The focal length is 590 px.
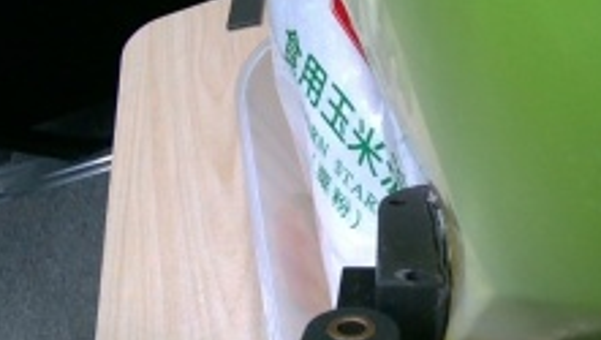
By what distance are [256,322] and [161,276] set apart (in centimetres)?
5.8

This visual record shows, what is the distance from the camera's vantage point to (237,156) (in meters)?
0.31

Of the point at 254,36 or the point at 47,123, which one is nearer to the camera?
the point at 254,36

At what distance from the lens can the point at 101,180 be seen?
1.29 m

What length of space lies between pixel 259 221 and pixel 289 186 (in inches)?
1.09

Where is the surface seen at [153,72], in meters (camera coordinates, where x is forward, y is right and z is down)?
(0.374, -0.086, -0.059)

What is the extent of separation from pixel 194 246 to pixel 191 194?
0.03 meters

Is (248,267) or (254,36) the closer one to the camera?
(248,267)

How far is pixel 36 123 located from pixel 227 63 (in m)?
0.93

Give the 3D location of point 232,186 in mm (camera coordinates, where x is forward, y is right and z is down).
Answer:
(303, -33, 8)

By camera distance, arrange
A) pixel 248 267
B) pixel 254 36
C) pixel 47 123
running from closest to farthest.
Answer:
pixel 248 267
pixel 254 36
pixel 47 123

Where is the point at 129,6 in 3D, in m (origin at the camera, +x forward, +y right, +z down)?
(0.959, -0.257, -0.249)

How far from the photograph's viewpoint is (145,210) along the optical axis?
1.033ft

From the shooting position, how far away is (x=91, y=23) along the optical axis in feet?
3.22

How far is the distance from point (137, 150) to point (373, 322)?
0.945 ft

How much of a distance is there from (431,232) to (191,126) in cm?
26.2

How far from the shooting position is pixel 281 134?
20.8cm

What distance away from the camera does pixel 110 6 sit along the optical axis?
37.72 inches

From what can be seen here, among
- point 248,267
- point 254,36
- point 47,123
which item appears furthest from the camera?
point 47,123

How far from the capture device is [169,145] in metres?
0.33

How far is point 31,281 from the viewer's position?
120.0cm

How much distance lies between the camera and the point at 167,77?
1.202 ft
